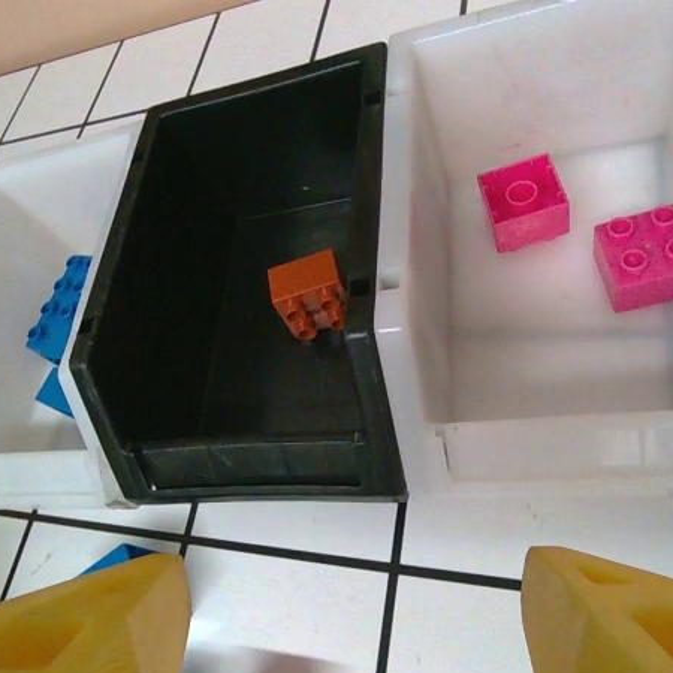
**If the gripper moves 10 inches in the direction it points, is it still short of the stud-up pink brick located at (649, 260), or not? (yes/no)**
no

**Must the jaws be moved left so they line up with the stud-up pink brick located at (649, 260)? (yes/no)**
no

**teleop check: sideways distance from claw to the orange brick located at (307, 295)? Report lengths in inches. Tell me briefly.**
0.7 inches to the left, roughly.

**Figure out whether the black container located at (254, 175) lies left or right of the hand. Answer in a sentence.**
For the black container, it's left.

**Should the end effector go left or right so it's aligned with the stray blue brick located at (51, 397)? Tell me briefly.**
Easy: left.

